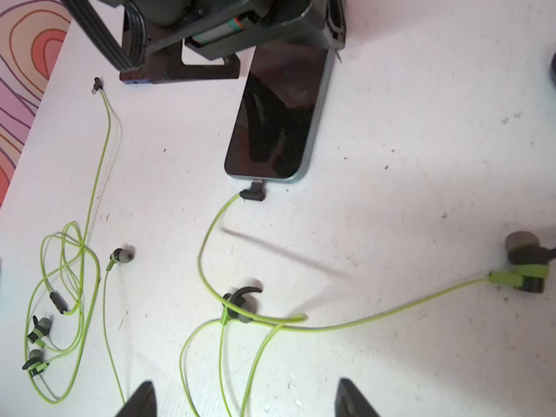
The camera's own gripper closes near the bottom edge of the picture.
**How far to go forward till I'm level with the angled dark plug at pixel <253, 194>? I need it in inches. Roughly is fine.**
About 6 in

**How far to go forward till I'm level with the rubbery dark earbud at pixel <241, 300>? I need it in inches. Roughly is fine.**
About 4 in

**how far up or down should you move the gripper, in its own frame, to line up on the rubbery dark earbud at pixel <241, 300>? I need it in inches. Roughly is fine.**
2 in down

